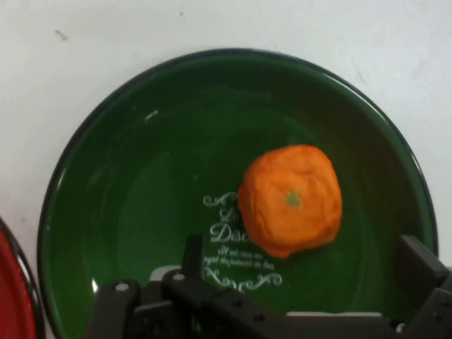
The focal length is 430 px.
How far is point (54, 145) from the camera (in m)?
0.28
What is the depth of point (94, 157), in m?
0.26
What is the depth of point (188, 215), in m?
0.27
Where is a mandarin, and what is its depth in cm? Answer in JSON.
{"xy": [292, 200], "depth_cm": 23.1}
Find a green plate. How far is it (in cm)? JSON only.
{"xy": [141, 190], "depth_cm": 27.1}
